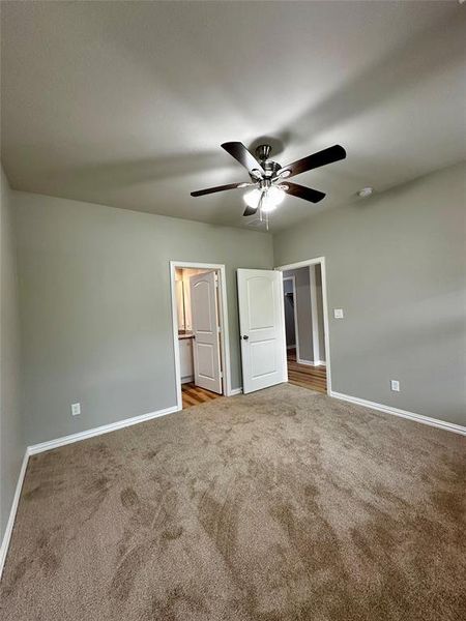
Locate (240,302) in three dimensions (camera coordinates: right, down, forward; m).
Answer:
(0.12, -0.12, 4.06)

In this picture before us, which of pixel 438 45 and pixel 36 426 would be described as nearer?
pixel 438 45

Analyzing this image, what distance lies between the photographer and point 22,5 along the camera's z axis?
1.10m

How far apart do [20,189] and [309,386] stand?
4512mm

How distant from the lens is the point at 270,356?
4.40 meters

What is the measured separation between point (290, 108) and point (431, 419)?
3.20 m

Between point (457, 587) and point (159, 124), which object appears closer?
point (457, 587)

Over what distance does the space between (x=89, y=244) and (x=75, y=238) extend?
15cm

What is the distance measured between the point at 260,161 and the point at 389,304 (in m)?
2.21

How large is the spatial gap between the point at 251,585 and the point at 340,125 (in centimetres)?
283

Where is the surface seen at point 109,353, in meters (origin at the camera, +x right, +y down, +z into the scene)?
(-1.45, 0.50, 3.10)

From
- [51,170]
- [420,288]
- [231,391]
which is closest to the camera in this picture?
[51,170]

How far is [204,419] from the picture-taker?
3234 mm

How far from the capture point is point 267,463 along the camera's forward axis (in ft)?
7.45

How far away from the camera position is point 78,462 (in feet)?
8.03

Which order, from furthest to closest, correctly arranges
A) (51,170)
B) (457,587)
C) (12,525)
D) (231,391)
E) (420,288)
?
(231,391)
(420,288)
(51,170)
(12,525)
(457,587)

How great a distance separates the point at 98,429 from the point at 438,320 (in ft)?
12.7

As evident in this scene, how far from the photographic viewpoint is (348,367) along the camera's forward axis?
359 centimetres

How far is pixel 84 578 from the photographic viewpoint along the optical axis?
4.42 feet

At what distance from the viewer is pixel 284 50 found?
134cm

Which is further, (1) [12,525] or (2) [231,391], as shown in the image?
(2) [231,391]

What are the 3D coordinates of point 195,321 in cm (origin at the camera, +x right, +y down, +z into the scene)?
(-66, 19, 461)

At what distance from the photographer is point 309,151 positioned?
2.21 meters
